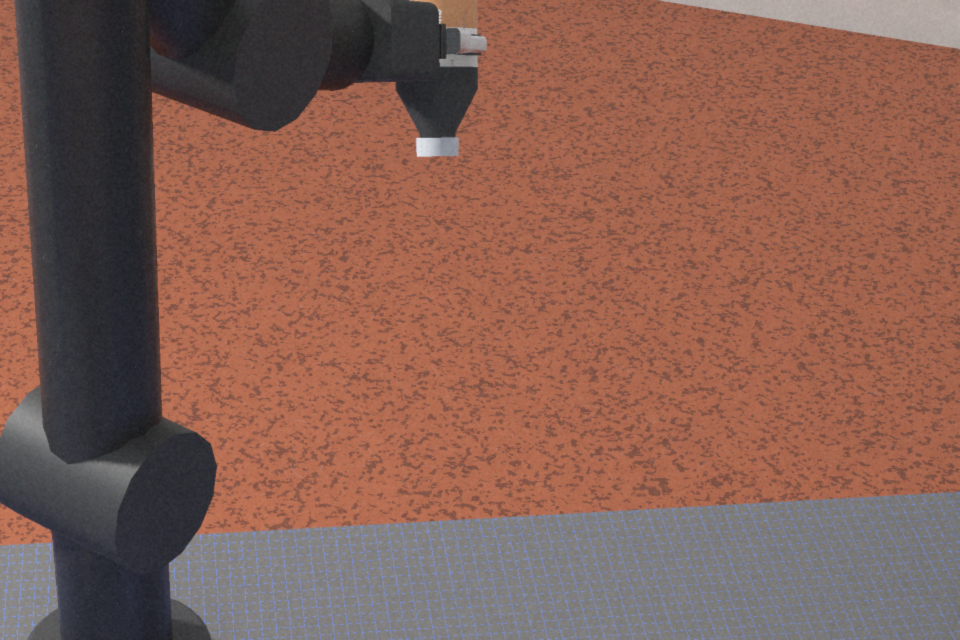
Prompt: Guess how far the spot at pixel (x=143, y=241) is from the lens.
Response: Roughly 1.26 m.

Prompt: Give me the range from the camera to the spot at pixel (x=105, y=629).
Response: Maybe 1.39 m.

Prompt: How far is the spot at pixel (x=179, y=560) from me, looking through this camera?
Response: The depth is 1.58 m.

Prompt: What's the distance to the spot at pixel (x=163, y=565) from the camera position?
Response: Roughly 1.36 m.

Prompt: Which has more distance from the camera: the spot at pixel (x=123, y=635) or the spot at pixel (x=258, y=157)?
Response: That's the spot at pixel (x=258, y=157).

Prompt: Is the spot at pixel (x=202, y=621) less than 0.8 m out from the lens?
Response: No

